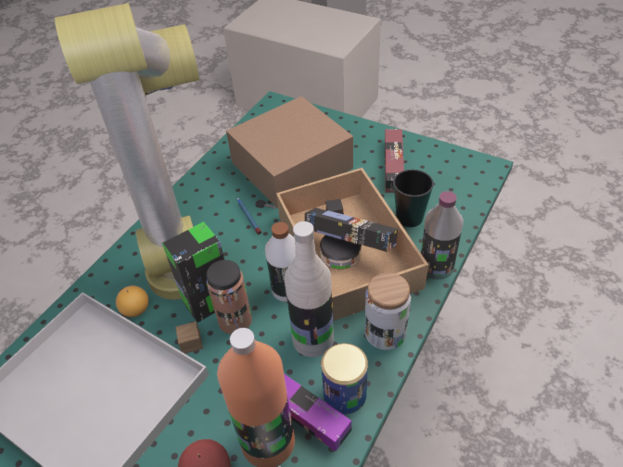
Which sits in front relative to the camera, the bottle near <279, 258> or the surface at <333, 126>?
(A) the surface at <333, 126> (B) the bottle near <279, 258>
(B)
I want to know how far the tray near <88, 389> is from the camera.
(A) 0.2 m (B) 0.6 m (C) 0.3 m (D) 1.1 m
(D)
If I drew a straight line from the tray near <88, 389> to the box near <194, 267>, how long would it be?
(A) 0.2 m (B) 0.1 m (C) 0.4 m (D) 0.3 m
(D)
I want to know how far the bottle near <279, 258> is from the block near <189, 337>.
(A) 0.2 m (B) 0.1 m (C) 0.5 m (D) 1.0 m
(A)
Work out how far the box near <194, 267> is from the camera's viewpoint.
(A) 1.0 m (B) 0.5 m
(A)
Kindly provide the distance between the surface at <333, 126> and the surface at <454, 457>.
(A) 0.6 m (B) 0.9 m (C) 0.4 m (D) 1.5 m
(B)
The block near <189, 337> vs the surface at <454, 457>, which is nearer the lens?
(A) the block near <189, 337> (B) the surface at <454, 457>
(A)
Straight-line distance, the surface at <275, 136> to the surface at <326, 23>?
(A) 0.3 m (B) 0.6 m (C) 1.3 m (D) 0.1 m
(C)
